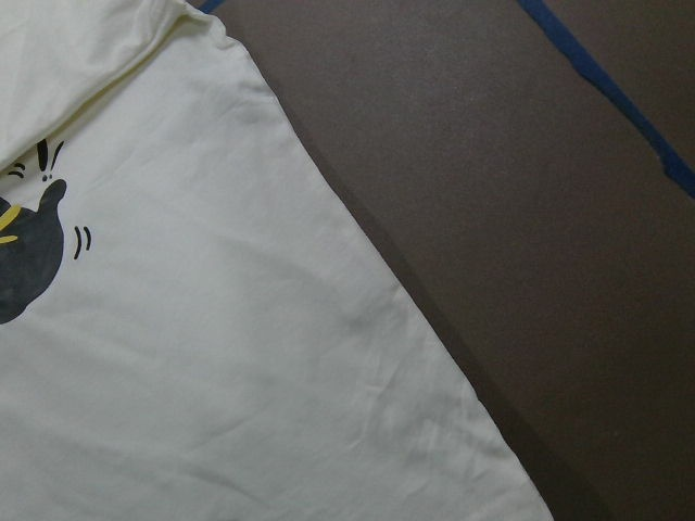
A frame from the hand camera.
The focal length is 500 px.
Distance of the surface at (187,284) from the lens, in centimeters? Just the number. 29.7
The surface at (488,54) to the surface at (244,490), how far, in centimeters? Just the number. 26.4
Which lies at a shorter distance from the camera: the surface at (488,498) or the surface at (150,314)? surface at (488,498)
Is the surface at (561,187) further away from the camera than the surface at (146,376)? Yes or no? no
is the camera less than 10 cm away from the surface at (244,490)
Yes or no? no
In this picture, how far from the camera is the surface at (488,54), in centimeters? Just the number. 27.1
